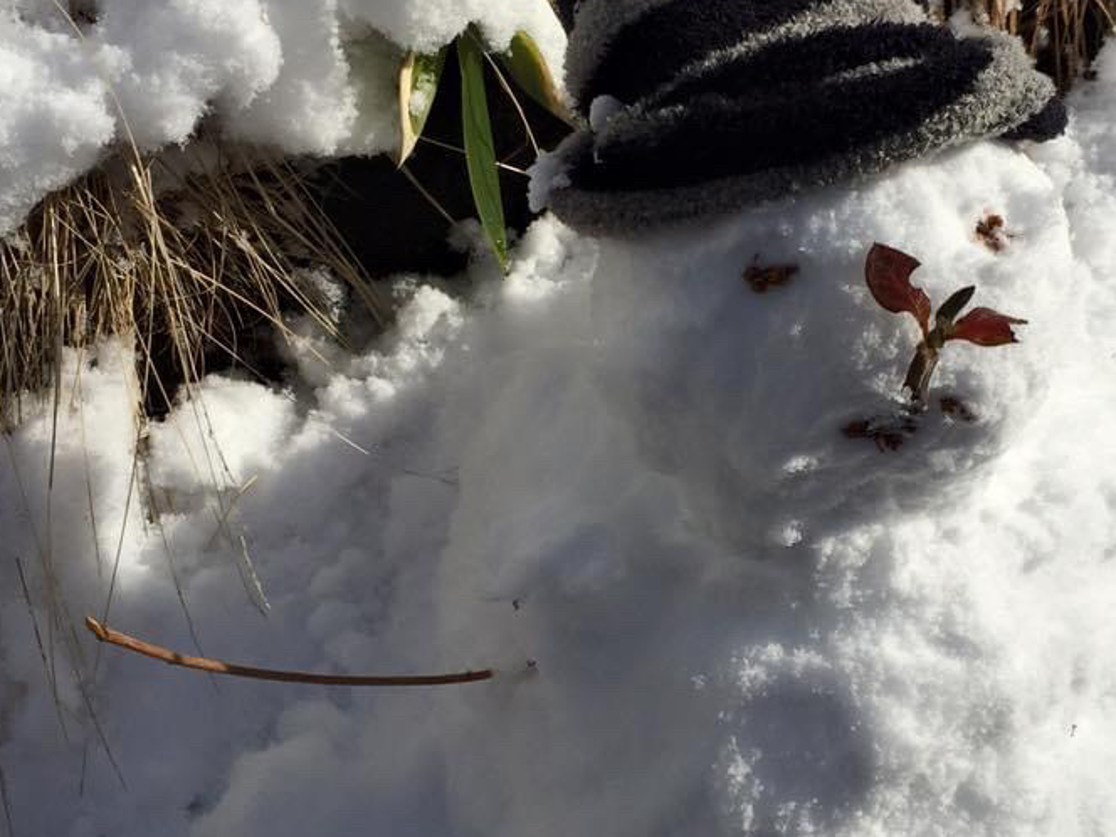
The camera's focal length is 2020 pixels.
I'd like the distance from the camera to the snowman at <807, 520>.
96 cm
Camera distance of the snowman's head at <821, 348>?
90 cm
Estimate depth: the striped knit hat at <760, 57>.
91 cm
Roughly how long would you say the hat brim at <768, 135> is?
23 cm
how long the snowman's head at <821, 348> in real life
21 cm
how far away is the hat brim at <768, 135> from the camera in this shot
89 cm
